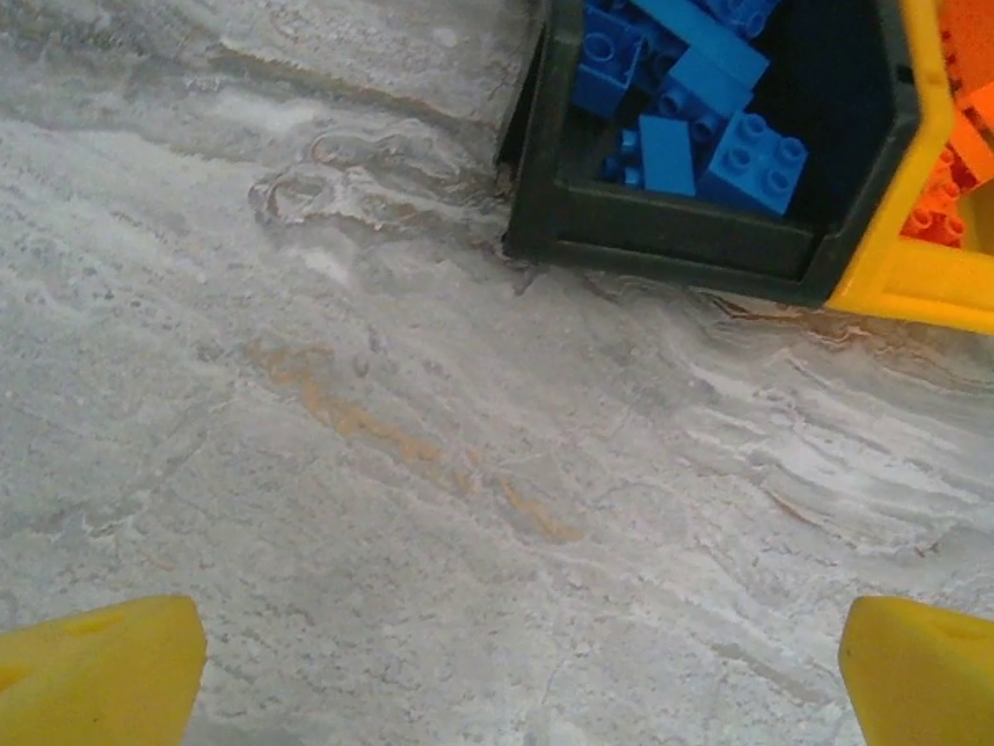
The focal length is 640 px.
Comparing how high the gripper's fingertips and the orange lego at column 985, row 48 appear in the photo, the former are lower.
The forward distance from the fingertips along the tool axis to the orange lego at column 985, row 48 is 23 cm.
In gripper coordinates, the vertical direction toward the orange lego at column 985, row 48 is up.
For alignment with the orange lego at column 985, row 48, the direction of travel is right.
